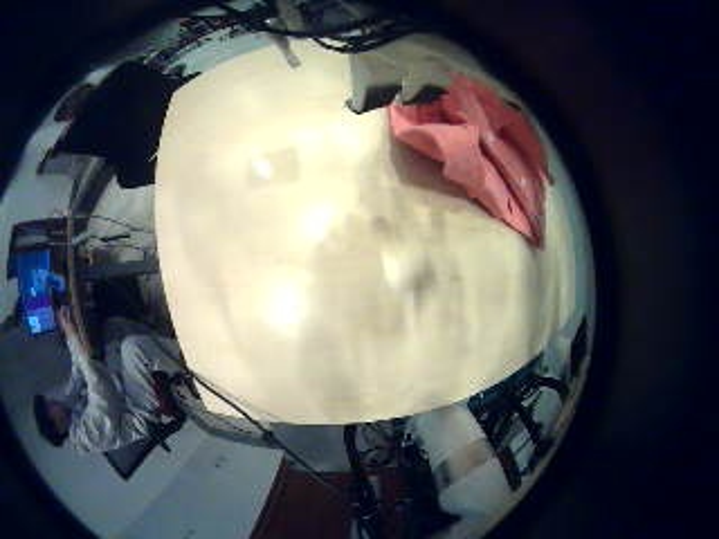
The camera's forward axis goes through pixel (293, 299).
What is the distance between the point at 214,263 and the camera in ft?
0.669

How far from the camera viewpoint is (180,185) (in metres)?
0.196

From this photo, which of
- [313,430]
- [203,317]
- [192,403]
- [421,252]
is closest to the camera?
[421,252]

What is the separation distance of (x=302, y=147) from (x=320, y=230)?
10.6 centimetres

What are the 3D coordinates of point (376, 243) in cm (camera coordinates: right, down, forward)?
(8.4, -5.7, 15.7)

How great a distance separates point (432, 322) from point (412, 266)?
70mm

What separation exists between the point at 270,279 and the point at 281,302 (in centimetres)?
2.9

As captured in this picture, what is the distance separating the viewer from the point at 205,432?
1.398 m

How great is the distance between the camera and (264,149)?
16.1 cm

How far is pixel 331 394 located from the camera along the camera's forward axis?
20.1 cm

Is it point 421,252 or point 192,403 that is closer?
point 421,252

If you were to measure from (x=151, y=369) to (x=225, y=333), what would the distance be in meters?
0.824

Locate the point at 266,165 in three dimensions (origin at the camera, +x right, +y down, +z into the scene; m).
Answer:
(-0.033, -0.159, 0.164)

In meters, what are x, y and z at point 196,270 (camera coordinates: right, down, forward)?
(-0.135, -0.040, 0.213)

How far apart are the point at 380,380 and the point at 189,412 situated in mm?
2181

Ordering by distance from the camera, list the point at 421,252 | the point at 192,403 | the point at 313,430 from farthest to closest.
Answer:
the point at 192,403 → the point at 313,430 → the point at 421,252

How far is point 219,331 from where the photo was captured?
0.730ft

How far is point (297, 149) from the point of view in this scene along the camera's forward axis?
153 mm

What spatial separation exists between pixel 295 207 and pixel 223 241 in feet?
0.320

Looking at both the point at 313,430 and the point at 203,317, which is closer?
the point at 203,317

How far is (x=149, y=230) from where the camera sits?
3.330 feet

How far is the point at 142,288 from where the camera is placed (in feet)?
4.275

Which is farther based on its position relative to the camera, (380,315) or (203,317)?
(203,317)
